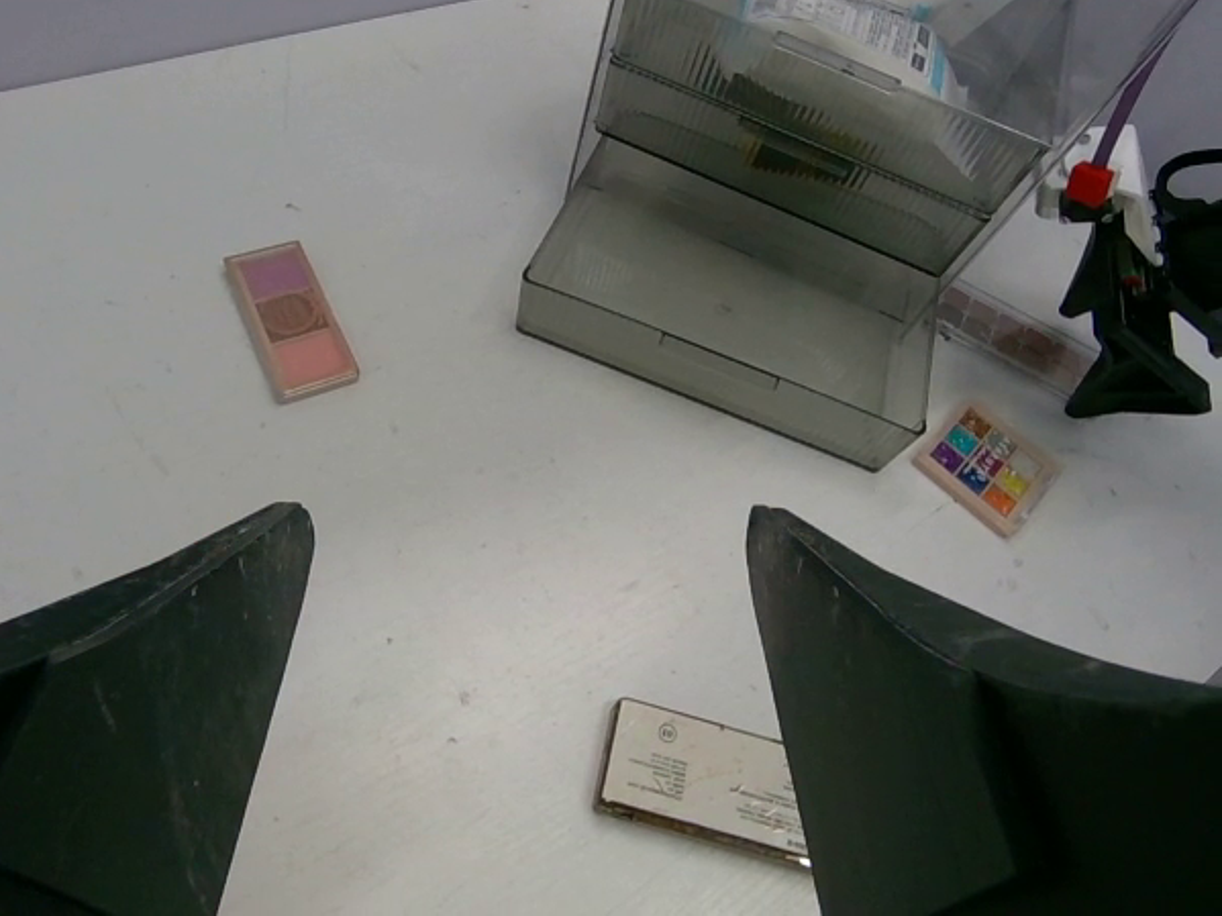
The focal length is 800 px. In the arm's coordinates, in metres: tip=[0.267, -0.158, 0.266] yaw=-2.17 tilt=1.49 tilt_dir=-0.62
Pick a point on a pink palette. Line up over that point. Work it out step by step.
Pink palette: at (290, 319)
Going straight down, the gripper lands at: (444, 786)
Gap right in the image ≈ -0.109 m
Gap up in the image ≈ 0.245 m
Image right, in the arm's axes = (cos(yaw), sin(yaw)) = (cos(-2.17), sin(-2.17)) = (-0.564, -0.826)
Image up, in the arm's axes = (-sin(yaw), cos(yaw)) = (0.826, -0.564)
Move = gap right · image right + gap up · image up = -0.109 · (-0.564, -0.826) + 0.245 · (0.826, -0.564) = (0.264, -0.048) m
Goal = tip + move = (0.267, -0.158) + (0.264, -0.048) = (0.531, -0.206) m
Distance to move = √(0.264² + (-0.048)²) = 0.268 m
Lined up before moving (within 0.02 m)? 0.268 ≥ 0.02, so no
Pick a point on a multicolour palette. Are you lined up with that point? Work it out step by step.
Multicolour palette: at (986, 468)
Going straight down, the gripper lands at: (444, 786)
Gap right in the image ≈ 0.315 m
Gap up in the image ≈ 0.190 m
Image right, in the arm's axes = (cos(yaw), sin(yaw)) = (cos(-2.17), sin(-2.17)) = (-0.564, -0.826)
Image up, in the arm's axes = (-sin(yaw), cos(yaw)) = (0.826, -0.564)
Move = gap right · image right + gap up · image up = 0.315 · (-0.564, -0.826) + 0.190 · (0.826, -0.564) = (-0.021, -0.367) m
Goal = tip + move = (0.267, -0.158) + (-0.021, -0.367) = (0.246, -0.525) m
Distance to move = √((-0.021)² + (-0.367)²) = 0.368 m
Lined up (within 0.02 m)? 0.368 ≥ 0.02, so no
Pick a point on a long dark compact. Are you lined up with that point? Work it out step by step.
Long dark compact: at (702, 780)
Going straight down, the gripper lands at: (444, 786)
Gap right in the image ≈ 0.115 m
Gap up in the image ≈ 0.005 m
Image right, in the arm's axes = (cos(yaw), sin(yaw)) = (cos(-2.17), sin(-2.17)) = (-0.564, -0.826)
Image up, in the arm's axes = (-sin(yaw), cos(yaw)) = (0.826, -0.564)
Move = gap right · image right + gap up · image up = 0.115 · (-0.564, -0.826) + 0.005 · (0.826, -0.564) = (-0.061, -0.098) m
Goal = tip + move = (0.267, -0.158) + (-0.061, -0.098) = (0.206, -0.256) m
Distance to move = √((-0.061)² + (-0.098)²) = 0.115 m
Lined up (within 0.02 m)? 0.115 ≥ 0.02, so no
